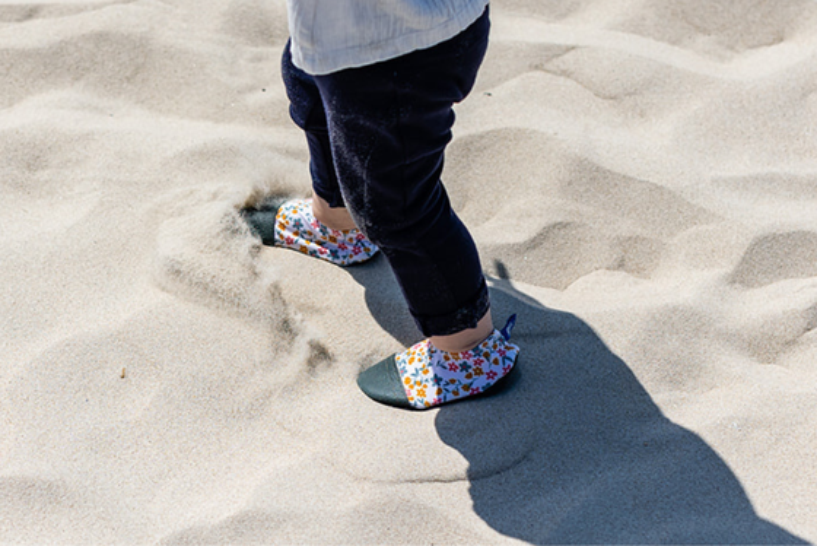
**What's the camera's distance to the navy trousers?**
It's about 102.6 cm away.

